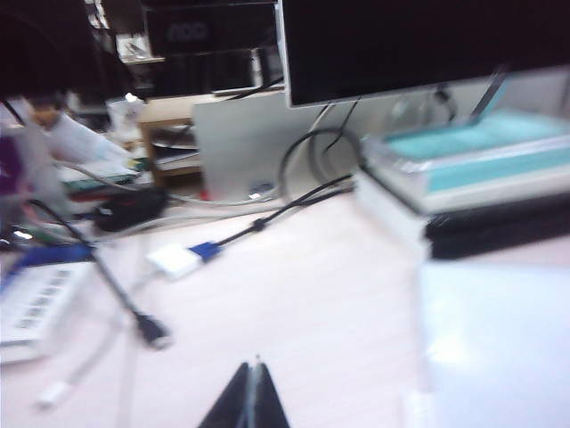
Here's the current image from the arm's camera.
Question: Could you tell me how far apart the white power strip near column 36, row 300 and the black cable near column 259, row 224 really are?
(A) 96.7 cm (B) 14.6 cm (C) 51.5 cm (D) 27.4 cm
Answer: (D) 27.4 cm

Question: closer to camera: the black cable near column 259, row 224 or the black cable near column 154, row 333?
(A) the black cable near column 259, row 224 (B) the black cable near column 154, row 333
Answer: (B) the black cable near column 154, row 333

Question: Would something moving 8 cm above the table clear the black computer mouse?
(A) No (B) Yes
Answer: (B) Yes

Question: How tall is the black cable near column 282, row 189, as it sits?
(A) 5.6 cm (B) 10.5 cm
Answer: (B) 10.5 cm

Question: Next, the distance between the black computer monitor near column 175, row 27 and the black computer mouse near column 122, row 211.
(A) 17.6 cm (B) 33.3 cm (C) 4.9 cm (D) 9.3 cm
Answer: (B) 33.3 cm

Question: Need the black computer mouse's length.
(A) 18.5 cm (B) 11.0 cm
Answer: (B) 11.0 cm

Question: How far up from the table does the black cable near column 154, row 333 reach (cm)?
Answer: 1.5 cm

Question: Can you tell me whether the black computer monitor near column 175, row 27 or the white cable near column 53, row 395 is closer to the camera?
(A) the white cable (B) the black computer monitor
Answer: (A) the white cable

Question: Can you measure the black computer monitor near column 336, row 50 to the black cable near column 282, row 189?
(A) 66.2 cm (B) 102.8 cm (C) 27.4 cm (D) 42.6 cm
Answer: (C) 27.4 cm

